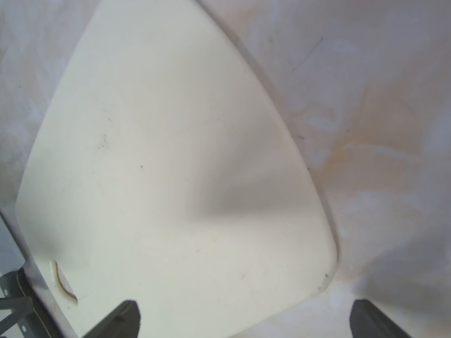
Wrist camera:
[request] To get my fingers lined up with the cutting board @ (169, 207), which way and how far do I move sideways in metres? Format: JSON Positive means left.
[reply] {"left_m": 0.048}
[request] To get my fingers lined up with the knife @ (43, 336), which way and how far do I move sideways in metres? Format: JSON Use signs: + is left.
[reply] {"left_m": 0.228}
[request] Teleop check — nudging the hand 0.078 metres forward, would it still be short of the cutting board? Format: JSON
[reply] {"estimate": false}
